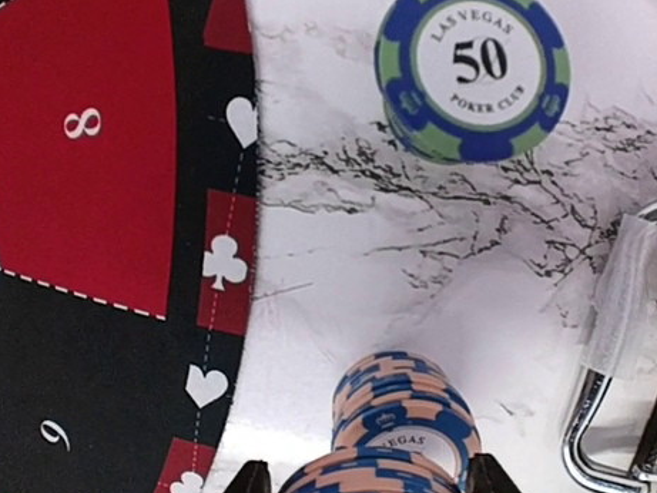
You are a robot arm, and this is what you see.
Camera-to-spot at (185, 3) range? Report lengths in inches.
5.4 in
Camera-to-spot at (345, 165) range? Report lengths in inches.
5.7 in
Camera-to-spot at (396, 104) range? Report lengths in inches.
3.5 in
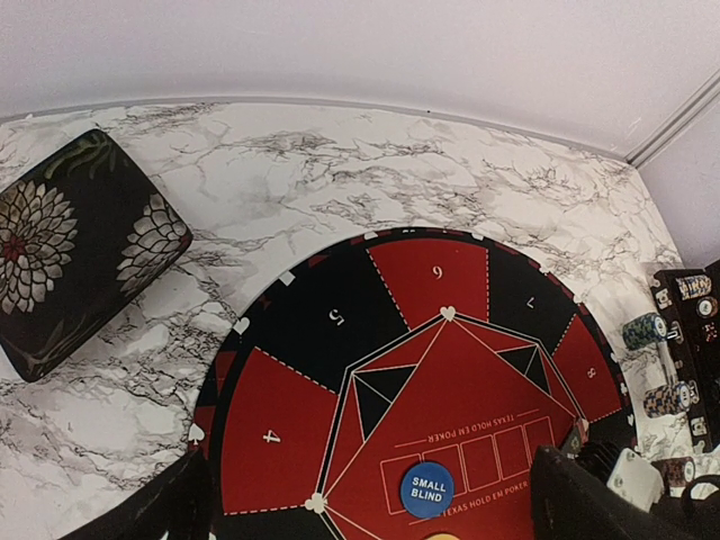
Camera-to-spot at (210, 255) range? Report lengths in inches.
12.5 in
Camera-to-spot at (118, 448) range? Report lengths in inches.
9.0 in
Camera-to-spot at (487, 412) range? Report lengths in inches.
12.8 in
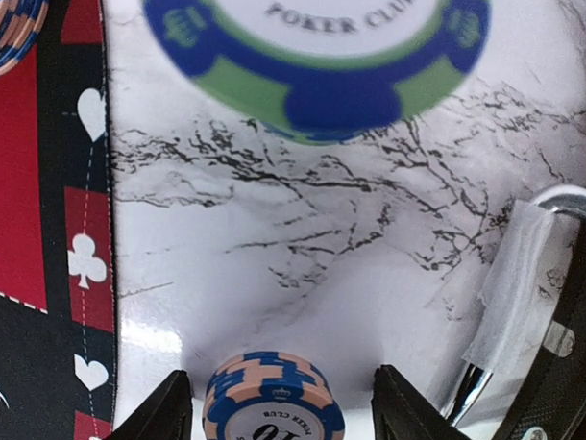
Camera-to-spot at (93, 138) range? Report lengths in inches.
3.0 in
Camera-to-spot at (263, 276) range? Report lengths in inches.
3.5 in
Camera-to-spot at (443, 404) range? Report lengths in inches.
3.9 in
